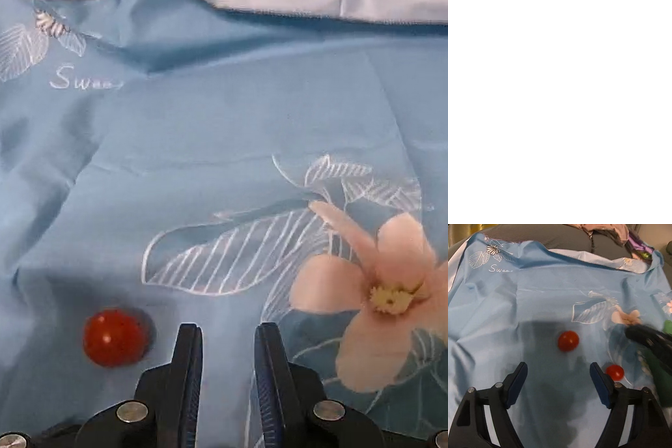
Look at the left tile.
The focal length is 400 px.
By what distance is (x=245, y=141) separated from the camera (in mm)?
288

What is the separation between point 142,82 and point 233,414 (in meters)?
0.345

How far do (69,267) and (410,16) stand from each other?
0.378 meters

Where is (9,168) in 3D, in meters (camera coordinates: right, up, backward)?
(-0.196, 0.051, -0.326)

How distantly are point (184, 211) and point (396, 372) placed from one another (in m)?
0.156

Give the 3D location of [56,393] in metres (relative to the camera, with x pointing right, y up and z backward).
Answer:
(-0.091, -0.091, -0.190)

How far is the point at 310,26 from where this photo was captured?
371 millimetres

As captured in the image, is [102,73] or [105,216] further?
[102,73]

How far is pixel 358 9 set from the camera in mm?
347

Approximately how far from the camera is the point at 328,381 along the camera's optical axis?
13.3 cm

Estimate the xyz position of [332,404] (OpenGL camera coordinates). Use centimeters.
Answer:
(2.4, -3.9, -7.9)

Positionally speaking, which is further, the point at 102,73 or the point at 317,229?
the point at 102,73

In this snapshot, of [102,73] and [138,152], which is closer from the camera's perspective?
[138,152]

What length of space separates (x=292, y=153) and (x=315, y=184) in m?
0.037

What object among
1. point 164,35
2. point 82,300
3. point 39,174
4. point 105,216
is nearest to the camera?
point 82,300

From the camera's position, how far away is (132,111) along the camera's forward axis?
36.0 cm

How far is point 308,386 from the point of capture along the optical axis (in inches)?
3.53

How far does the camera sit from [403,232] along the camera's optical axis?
19.6 cm

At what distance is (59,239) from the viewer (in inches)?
9.09

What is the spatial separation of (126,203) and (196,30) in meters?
0.221

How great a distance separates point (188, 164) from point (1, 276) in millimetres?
148

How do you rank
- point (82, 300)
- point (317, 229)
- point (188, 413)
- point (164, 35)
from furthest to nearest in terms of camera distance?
point (164, 35) > point (82, 300) > point (317, 229) > point (188, 413)

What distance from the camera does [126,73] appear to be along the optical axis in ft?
1.364
